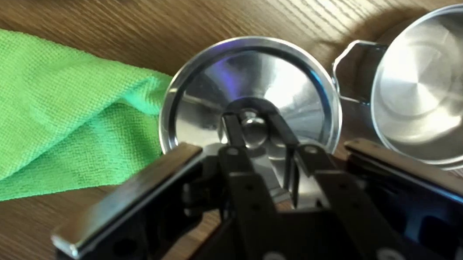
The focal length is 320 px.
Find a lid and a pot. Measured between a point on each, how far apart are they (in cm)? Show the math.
Lid: pixel (250, 67), depth ≈ 17.9 cm
Pot: pixel (417, 112), depth ≈ 22.7 cm
Difference across the image ≈ 12.8 cm
Depth difference = 22.7 - 17.9 = 4.8 cm
Total distance = √(difference across the image² + depth difference²) = √(12.8² + 4.8²) = 13.7 cm
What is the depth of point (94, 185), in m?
0.225
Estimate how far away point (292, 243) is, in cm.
7.6
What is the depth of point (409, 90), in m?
0.223
